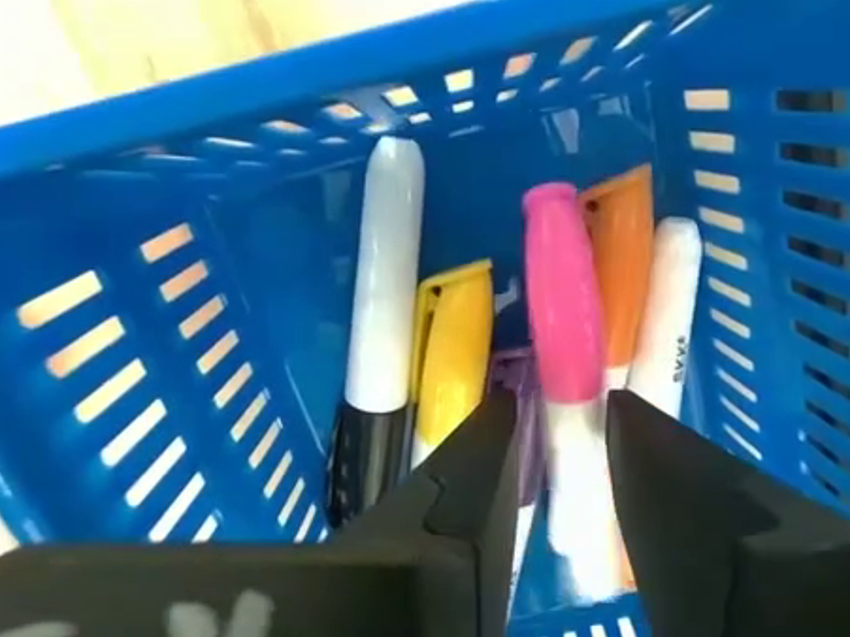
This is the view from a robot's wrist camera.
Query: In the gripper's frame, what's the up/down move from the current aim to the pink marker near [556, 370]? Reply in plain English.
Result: Looking through the wrist camera, the vertical separation between the gripper's forward line and the pink marker near [556, 370] is 0.3 inches up.
